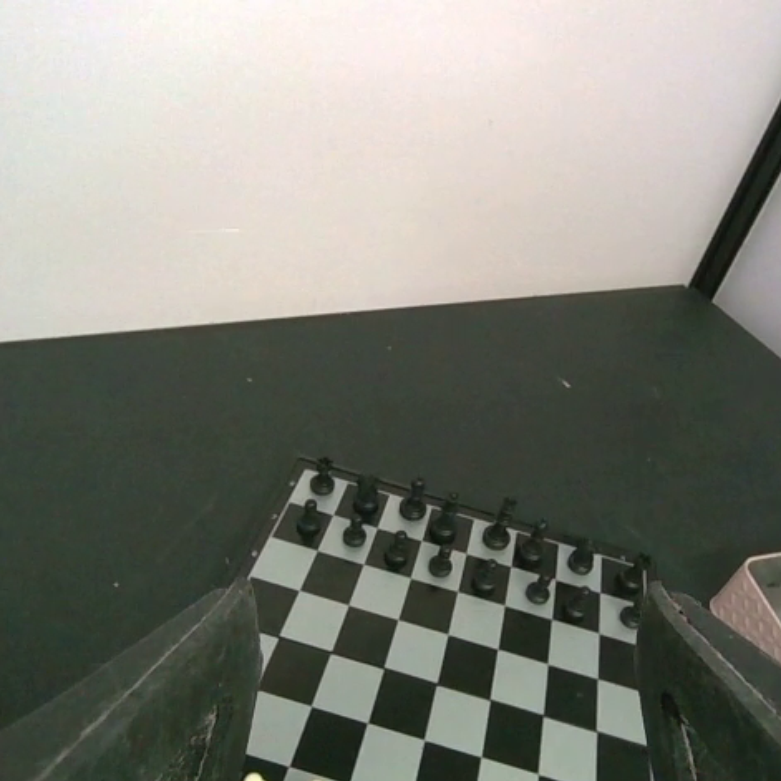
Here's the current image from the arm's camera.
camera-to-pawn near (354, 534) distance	42.7 cm
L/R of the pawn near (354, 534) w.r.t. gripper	left
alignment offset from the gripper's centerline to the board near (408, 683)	left: 2.5 cm, then down: 22.9 cm
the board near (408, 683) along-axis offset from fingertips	18.8 cm
